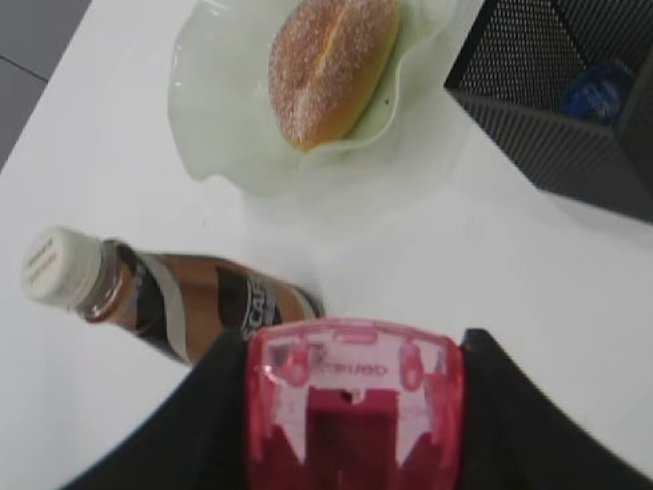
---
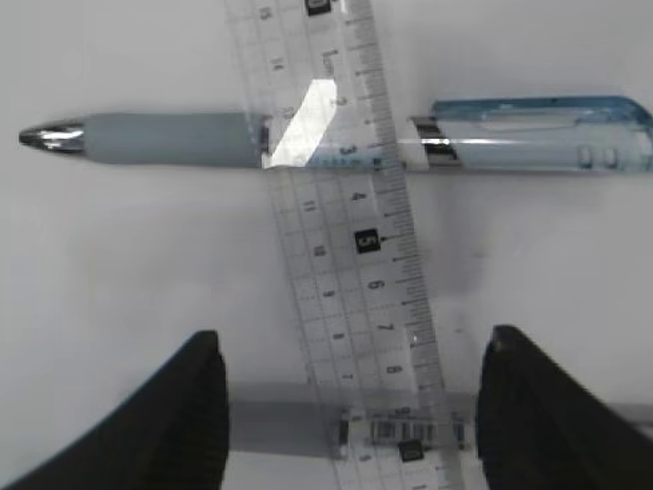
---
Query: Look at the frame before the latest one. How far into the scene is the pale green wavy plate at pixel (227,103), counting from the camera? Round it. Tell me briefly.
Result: About 18 inches.
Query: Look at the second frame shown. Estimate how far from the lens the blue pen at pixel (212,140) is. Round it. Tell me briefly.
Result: Estimated at 6 inches.
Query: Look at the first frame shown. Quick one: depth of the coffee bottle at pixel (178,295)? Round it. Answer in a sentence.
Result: The depth is 12 inches.
